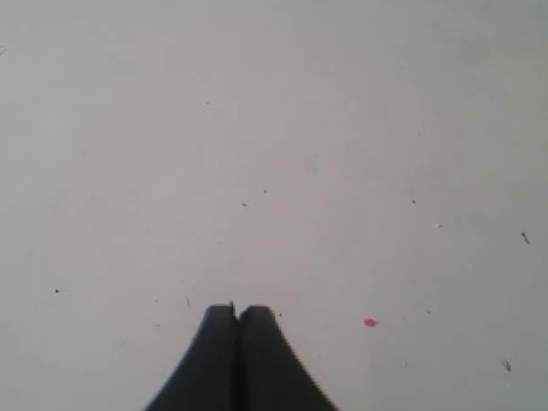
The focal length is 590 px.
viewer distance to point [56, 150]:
356 mm
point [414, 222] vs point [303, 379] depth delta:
220 mm
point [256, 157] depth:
348 mm
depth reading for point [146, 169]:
342 mm
